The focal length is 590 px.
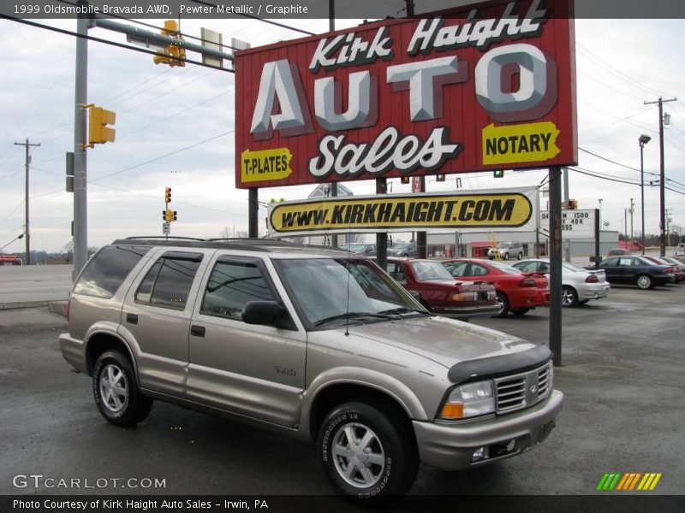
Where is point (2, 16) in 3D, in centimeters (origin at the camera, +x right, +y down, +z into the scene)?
(-513, -363, 895)

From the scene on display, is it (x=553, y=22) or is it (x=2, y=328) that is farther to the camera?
(x=2, y=328)

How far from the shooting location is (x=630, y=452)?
5.21 metres

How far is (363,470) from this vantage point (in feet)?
12.9

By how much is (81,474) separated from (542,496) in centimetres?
344

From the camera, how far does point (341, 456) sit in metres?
4.03

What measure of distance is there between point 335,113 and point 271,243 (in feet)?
17.0

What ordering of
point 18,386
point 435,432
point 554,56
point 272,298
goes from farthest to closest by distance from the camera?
point 554,56, point 18,386, point 272,298, point 435,432

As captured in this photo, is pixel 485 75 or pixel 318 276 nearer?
pixel 318 276

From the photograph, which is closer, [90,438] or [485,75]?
[90,438]

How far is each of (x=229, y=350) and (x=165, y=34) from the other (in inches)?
454

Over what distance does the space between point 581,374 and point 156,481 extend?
6.39 m

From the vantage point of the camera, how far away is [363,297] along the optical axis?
5.10 meters

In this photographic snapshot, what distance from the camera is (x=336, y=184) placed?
11.9 m

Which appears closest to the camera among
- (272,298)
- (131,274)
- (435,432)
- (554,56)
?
(435,432)

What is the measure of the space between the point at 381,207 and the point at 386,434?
6.52 metres

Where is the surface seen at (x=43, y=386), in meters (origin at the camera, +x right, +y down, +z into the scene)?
(-3.74, 1.62, 7.40)

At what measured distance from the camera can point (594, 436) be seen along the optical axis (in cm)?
564

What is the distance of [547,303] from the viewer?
1554cm

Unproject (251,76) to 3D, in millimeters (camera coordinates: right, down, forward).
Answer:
(-1725, -3410, 11203)

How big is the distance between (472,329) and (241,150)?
25.1 ft

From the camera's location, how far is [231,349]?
473 centimetres

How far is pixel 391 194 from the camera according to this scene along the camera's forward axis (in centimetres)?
995
